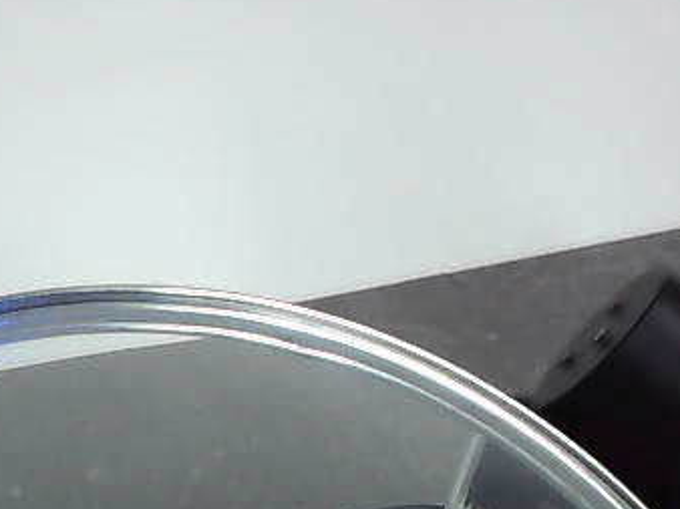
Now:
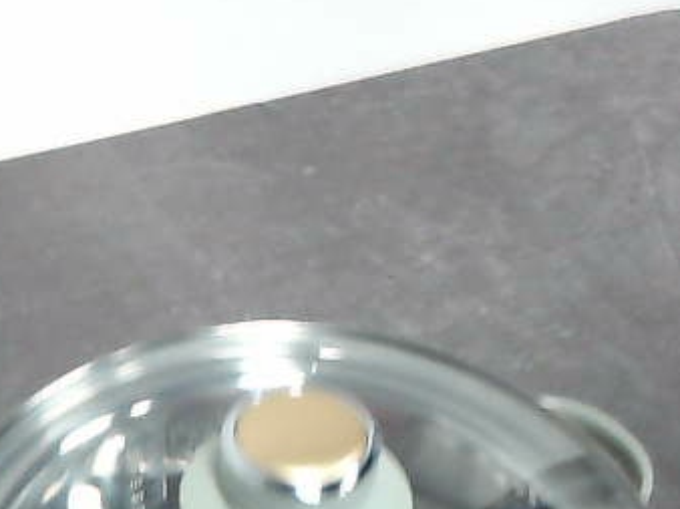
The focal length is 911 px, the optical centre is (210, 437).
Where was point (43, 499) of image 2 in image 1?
out of view
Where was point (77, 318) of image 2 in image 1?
[288, 459]
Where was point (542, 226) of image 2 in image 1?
out of view
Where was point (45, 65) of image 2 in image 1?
[269, 246]
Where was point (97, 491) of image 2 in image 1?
out of view
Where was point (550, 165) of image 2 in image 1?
out of view
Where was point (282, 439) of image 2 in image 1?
out of view
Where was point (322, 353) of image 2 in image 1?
out of view
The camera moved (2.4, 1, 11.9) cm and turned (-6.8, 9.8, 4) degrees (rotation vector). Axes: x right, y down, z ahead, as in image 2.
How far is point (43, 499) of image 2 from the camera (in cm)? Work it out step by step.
Same point in image 1: out of view, so can't triangulate
Depth by eye ≈ 34.4 cm
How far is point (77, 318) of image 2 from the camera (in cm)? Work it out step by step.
Same point in image 1: (288, 459)
Lens distortion: small
Corrected for the turn = (288, 459) rotated by (6.8, -9.8, -4) degrees = (129, 350)
Shift in x = 129 - 77 = 52 px
Pixels from centre = 129 - 210 = -81 px
Depth = (focal length × move right - pixels from centre × move ahead) / shift = (911 × 2.4 - (-81) × 11.9) / 52 = (2186.4 - (-963.9)) / 52 = 3150.3 / 52 = 60.6 cm
